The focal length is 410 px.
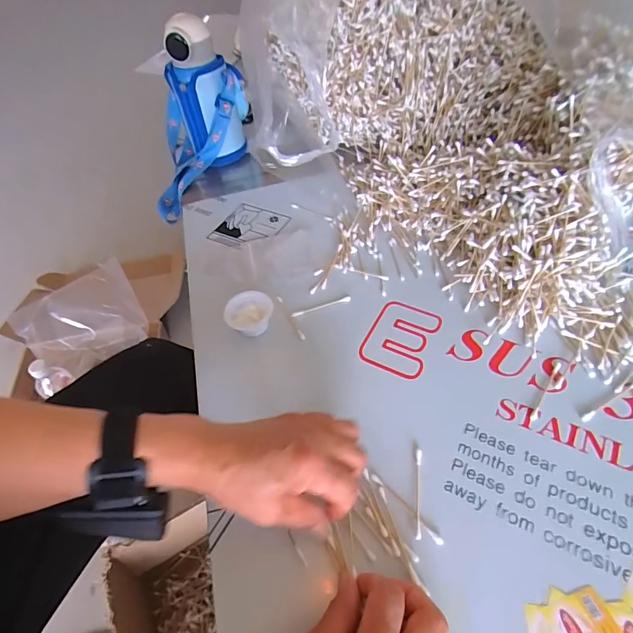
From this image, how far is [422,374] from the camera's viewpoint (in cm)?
41.7

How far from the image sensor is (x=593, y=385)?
392mm

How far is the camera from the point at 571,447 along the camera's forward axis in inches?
14.16

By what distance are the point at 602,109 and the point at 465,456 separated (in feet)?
1.242

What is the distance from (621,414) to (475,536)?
18.1 centimetres

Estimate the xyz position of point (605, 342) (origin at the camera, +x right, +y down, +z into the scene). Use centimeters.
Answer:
(29.3, 2.6, 41.1)

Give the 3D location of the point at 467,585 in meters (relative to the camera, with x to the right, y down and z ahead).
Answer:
(0.112, 0.200, 0.306)

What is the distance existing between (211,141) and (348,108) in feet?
0.751

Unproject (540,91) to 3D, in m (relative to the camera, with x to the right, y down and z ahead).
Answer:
(0.286, -0.288, 0.510)

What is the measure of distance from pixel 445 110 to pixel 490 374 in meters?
0.412

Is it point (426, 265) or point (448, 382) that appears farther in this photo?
point (426, 265)

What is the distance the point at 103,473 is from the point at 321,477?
0.464 ft

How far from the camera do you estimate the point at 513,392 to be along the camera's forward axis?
39.7 cm

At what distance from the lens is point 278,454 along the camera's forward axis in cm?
28.3

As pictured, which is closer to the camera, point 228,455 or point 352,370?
point 228,455

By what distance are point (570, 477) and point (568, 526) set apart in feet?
0.131

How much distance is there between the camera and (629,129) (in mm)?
401

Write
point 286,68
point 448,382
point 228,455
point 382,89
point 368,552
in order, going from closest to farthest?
point 228,455
point 368,552
point 448,382
point 382,89
point 286,68

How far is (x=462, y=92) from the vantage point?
59.5 centimetres

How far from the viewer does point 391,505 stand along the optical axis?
0.344 m

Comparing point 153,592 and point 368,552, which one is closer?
point 368,552

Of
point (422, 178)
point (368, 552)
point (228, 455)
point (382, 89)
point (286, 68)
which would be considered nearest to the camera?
point (228, 455)

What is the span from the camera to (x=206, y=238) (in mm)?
591
